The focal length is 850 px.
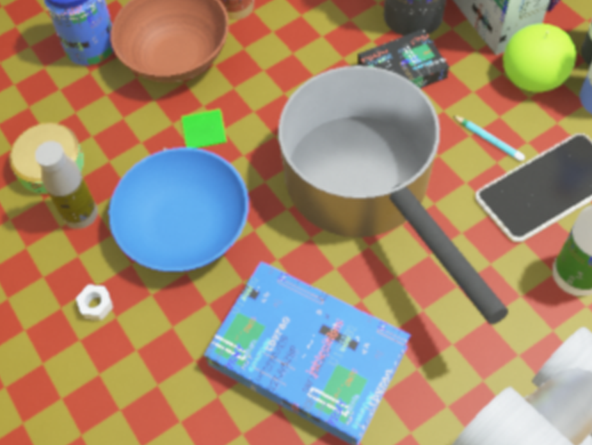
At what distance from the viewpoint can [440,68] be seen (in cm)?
104.0

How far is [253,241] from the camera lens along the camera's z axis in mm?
966

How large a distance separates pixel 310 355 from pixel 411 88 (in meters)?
0.313

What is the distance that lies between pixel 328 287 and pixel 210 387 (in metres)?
0.166

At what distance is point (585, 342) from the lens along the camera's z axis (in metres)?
0.680

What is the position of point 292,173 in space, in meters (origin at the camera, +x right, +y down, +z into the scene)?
(-0.005, -0.053, 0.913)

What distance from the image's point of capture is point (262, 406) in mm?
878

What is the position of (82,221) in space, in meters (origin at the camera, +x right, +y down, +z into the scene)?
(-0.248, -0.001, 0.968)

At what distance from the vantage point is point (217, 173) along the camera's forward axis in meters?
0.981

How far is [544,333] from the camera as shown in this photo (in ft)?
2.974

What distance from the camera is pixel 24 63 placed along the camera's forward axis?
1101mm

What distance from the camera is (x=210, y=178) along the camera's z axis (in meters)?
0.987

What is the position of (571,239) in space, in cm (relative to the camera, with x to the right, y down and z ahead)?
(26.7, 1.5, 86.4)

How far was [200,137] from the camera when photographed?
1030 mm
